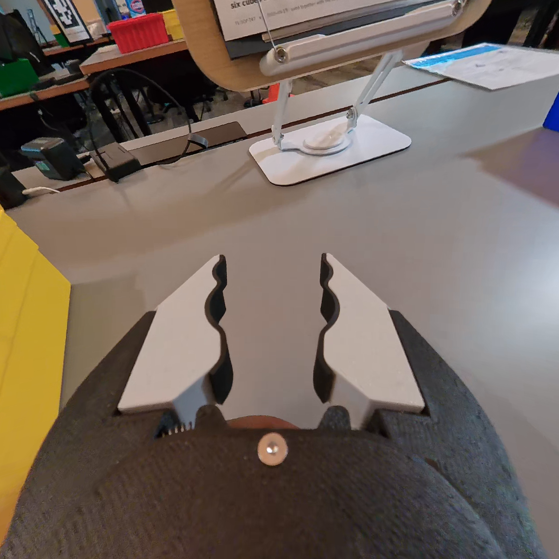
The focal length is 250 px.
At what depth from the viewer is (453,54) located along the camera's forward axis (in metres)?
0.628

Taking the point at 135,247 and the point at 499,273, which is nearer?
the point at 499,273

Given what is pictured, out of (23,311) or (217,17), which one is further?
(217,17)

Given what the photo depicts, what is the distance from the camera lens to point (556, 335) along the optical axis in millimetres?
175

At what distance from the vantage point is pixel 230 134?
500mm

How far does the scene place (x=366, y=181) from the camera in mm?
330

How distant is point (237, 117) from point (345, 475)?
0.666 m

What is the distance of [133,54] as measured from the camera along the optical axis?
1.198 m

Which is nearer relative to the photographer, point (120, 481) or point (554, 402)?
point (120, 481)

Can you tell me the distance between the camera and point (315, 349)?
0.194 meters

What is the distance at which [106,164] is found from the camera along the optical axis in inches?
16.01

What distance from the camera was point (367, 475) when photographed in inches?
1.83

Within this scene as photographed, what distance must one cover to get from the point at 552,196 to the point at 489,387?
24.1 cm

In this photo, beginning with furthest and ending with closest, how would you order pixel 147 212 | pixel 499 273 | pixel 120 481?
pixel 147 212 → pixel 499 273 → pixel 120 481

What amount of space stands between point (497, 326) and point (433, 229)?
11.3 centimetres

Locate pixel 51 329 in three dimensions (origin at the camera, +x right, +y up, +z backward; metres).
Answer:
(-0.199, -0.043, -0.214)

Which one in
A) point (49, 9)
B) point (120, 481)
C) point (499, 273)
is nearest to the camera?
point (120, 481)

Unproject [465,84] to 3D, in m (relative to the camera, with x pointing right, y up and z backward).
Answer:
(0.368, 0.387, -0.495)

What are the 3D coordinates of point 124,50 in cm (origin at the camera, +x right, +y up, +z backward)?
(-78.4, 116.0, -125.1)

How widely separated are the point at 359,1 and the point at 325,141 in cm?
16.6

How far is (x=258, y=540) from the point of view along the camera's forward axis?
0.039m

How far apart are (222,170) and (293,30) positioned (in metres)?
0.212

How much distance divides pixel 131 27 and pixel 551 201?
1.782m
